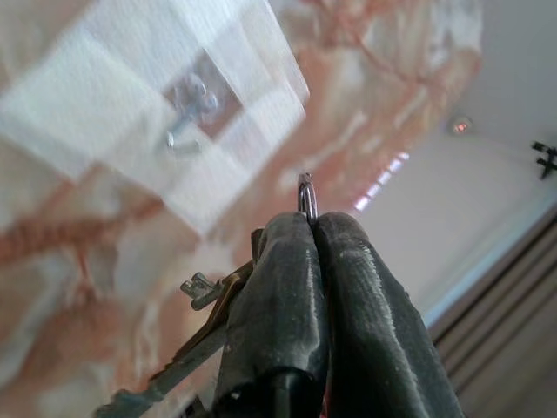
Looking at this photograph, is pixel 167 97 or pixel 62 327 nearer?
pixel 167 97

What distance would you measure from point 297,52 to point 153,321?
0.182 metres

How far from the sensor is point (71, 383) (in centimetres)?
20.3

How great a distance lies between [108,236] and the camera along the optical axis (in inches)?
6.42

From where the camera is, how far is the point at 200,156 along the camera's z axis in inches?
6.75

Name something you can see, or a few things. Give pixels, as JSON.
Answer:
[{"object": "ring", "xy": [305, 192]}, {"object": "keys", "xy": [202, 306]}]

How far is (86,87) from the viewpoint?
0.399 feet

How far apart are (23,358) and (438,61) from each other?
1.102ft

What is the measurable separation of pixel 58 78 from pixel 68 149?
26 mm

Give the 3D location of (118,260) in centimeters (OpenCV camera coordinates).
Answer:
(-8.1, 3.2, 17.6)

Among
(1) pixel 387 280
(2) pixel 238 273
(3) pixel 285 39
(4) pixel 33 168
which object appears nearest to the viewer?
(1) pixel 387 280

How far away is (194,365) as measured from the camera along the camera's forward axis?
0.370 ft

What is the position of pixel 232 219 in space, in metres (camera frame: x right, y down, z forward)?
(-0.029, 0.013, 0.216)

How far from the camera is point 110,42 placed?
0.389ft

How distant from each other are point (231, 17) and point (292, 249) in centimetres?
11.2

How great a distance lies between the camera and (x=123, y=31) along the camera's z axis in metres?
0.120

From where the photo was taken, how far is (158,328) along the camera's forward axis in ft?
0.751

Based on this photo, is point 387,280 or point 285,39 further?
point 285,39
